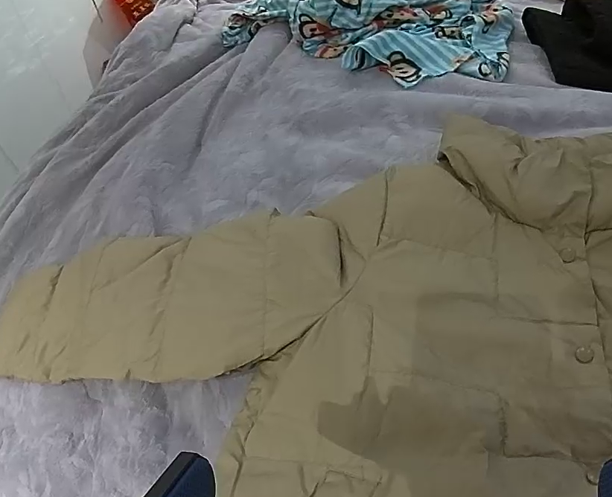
The beige quilted jacket at 517,381 vs the spot at 153,451: is the first one farther from the camera? Answer: no
what is distance of the crumpled blue monkey-print cloth at 385,16 to the camera
Use a full sentence. Answer: Looking through the camera, the crumpled blue monkey-print cloth at 385,16 is about 66.8cm away.
The spot at 71,291 and the spot at 48,199: which one is nearer to the camera? Use a full sentence. Answer: Between the spot at 48,199 and the spot at 71,291, the nearer to the camera turns out to be the spot at 71,291.
How far from the camera would you say the spot at 142,65 is? Use a full sentence. Answer: The spot at 142,65 is at a depth of 79.7cm.
I want the one farther from the camera, the spot at 316,254 or the spot at 51,232. Use a full sentence. Answer: Of the spot at 316,254 and the spot at 51,232, the more distant from the viewpoint is the spot at 51,232.
